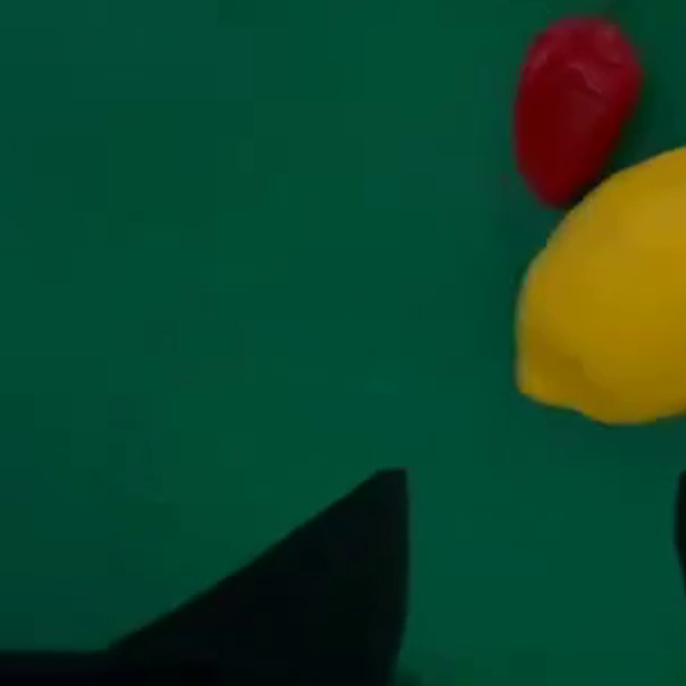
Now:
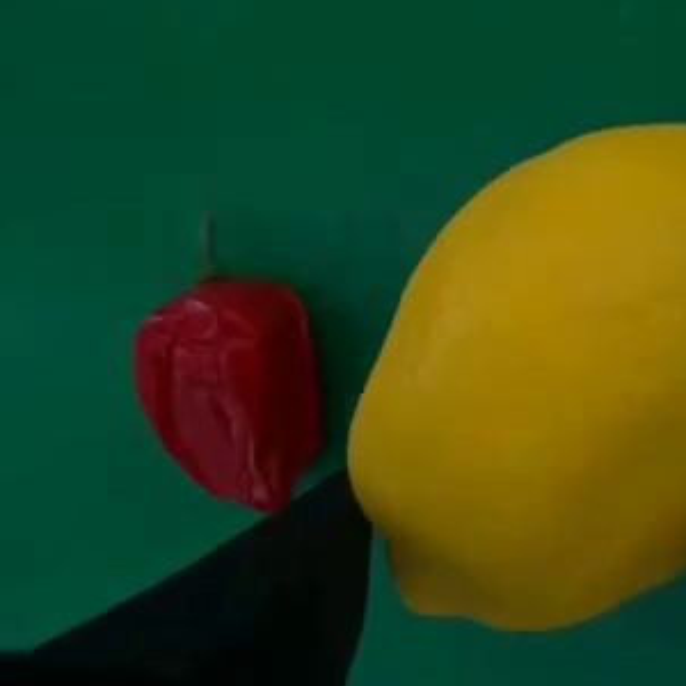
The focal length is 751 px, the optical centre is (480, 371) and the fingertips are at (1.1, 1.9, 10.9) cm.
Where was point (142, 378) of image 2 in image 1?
[532, 58]
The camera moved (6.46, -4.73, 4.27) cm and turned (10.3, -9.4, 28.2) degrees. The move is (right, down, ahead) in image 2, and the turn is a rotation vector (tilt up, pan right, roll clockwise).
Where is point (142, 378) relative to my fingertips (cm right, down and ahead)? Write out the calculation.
Same point in image 1: (532, 58)
Lens distortion: small
With the camera's turn undone = (532, 58) rotated by (-10.3, 9.4, -28.2) degrees = (530, 183)
Disparity in x = 530 - 142 = 388 px
Pixels from centre = 530 - 480 = 50 px
Depth = (focal length * move right - pixels from centre * move ahead) / disparity = (751 * 6.46 - 50 * 4.27) / 388 = (4851.46 - 213.5) / 388 = 4637.96 / 388 = 12.0 cm
Right of the camera = (x - centre x) * depth / focal length = (142 - 480) * 12.0 / 751 = -5.4 cm
Down from the camera = (y - centre y) * depth / focal length = (378 - 371) * 12.0 / 751 = 0.1 cm
From the fingertips = (right, down, depth) - fingertips = (-5.4, 0.1, 12.0) - (1.1, 1.9, 10.9) = (-6.5, -1.8, 1.1) cm
Would closing now pinch that exact spot? no
